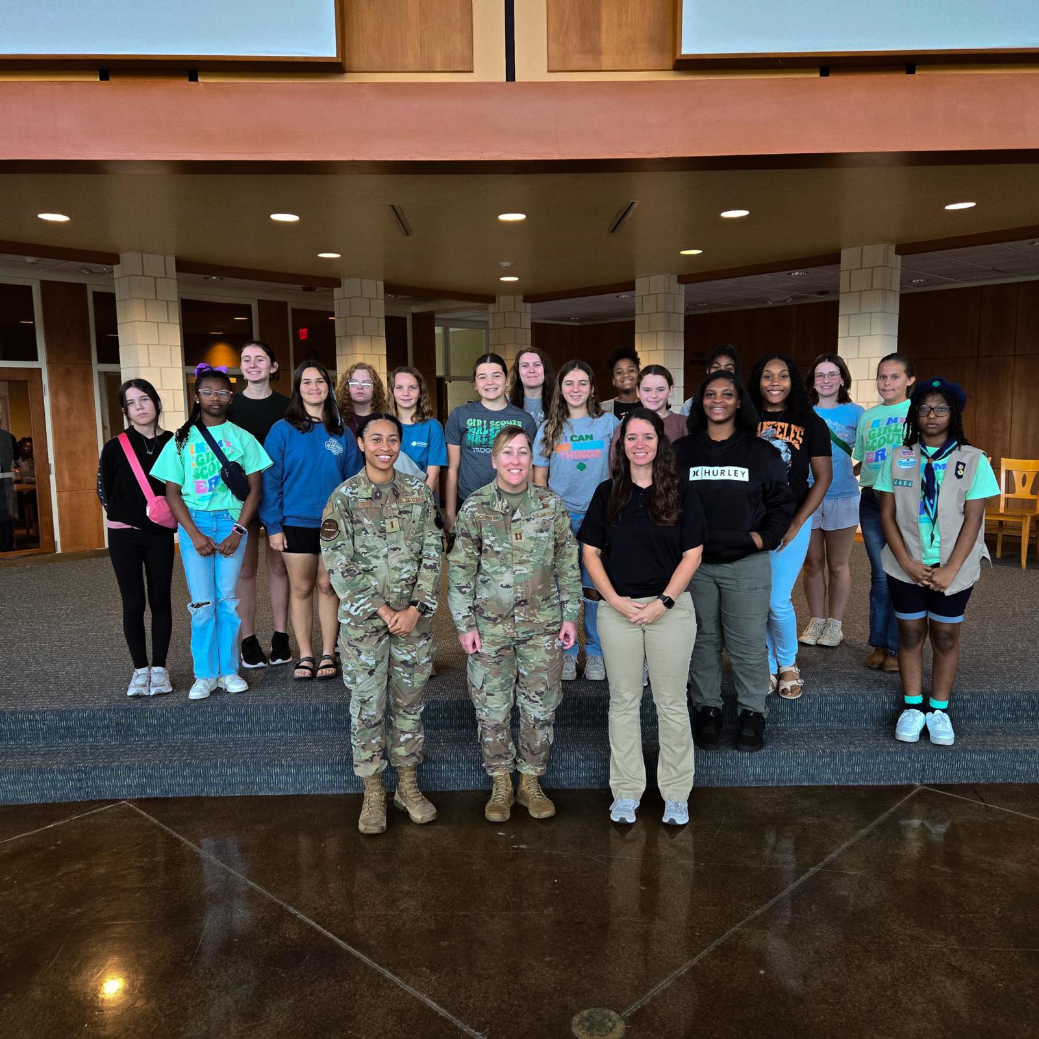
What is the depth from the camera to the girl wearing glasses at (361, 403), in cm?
402.3
